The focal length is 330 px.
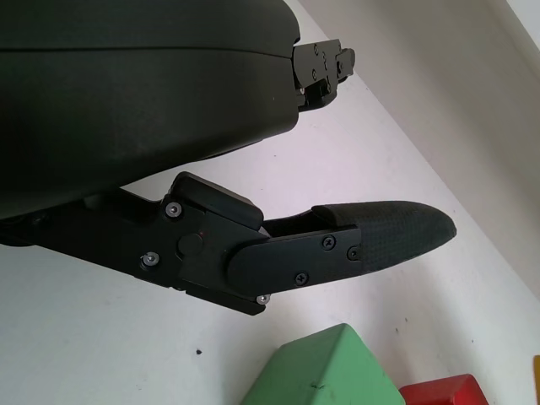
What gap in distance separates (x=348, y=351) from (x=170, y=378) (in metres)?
0.071

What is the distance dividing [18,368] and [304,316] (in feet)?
0.422

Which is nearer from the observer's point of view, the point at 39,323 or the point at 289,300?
the point at 39,323

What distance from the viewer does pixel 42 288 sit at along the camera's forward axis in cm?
11.3

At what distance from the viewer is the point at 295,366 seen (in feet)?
0.446

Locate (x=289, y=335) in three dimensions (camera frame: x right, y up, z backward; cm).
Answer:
(1.1, -7.1, -17.3)

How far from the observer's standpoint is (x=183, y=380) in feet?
0.425

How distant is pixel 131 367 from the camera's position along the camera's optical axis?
12.0cm

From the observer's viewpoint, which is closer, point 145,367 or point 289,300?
point 145,367

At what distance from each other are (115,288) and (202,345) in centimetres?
4.4

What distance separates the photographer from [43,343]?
4.22 inches

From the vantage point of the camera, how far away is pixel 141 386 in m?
0.119

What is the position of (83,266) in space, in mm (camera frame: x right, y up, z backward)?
(-71, -25, -125)

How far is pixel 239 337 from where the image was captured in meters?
0.154

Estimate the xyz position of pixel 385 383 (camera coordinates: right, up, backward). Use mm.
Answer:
(49, -78, -138)

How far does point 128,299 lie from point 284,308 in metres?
0.082

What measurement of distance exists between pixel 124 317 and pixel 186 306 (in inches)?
1.04

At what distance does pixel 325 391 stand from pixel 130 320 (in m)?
0.077

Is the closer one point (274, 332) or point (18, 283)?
point (18, 283)

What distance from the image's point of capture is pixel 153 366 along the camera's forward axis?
125mm

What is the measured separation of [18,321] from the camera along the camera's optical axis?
0.106m
